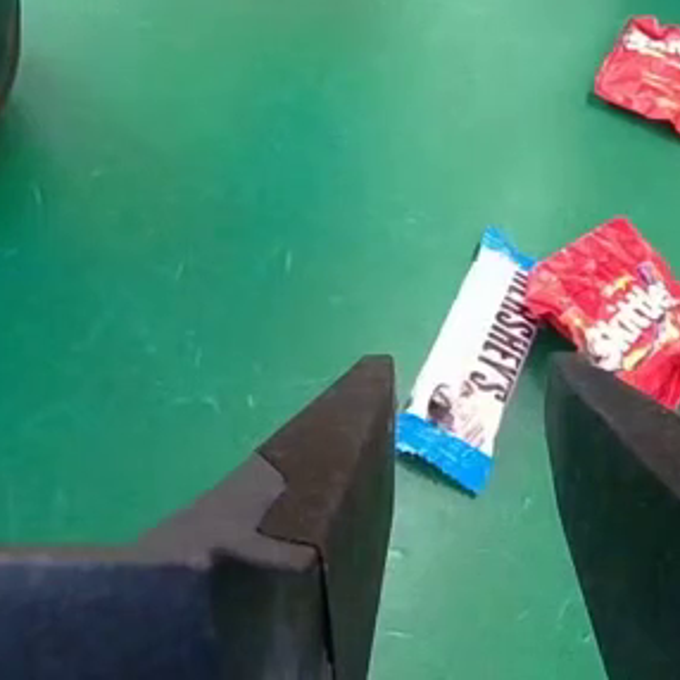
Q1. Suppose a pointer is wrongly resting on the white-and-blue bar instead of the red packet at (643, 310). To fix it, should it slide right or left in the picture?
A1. right

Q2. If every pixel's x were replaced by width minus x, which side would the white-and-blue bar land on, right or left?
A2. left

